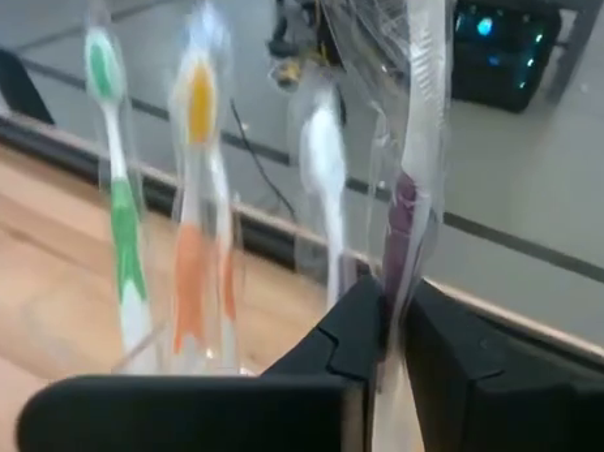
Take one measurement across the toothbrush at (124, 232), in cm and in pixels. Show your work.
Physical size ≈ 14.8 cm
Edge pixels: (99, 28), (139, 343)
Size in the image = √((139 − 99)² + (343 − 28)²) = 318 px
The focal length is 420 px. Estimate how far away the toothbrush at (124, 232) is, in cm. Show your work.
Depth = focal length × physical size ÷ size in the image = 420 × 14.8 ÷ 318 = 19.5 cm
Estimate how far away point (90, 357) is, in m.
0.25
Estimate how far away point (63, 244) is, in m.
0.31
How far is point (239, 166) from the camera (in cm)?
171.7
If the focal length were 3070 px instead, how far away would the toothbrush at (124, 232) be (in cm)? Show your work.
Depth = focal length × physical size ÷ size in the image = 3070 × 14.8 ÷ 318 = 142.9 cm
